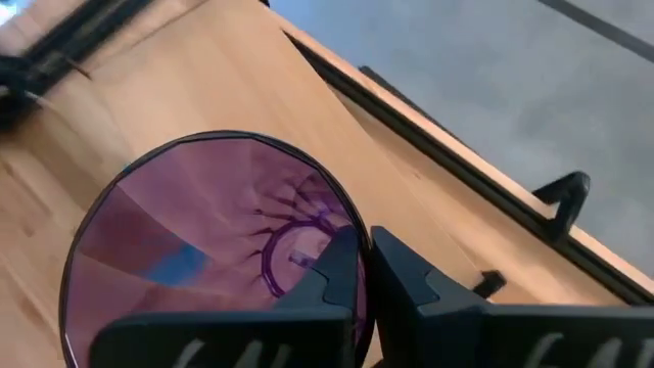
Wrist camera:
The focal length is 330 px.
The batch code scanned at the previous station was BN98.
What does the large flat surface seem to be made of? Light wood
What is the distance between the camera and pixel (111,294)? 12.1 centimetres
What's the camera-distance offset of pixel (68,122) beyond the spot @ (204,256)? 38.7 centimetres
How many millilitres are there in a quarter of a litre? 250 millilitres
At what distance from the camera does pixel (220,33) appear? 36.3 centimetres
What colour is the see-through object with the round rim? It is purple with a dark rim.
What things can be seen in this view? A see-through purple object with a round dark rim, black gripper fingers, a wooden surface, a black bracket-like part and a plain grey area.
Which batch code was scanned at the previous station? BN98
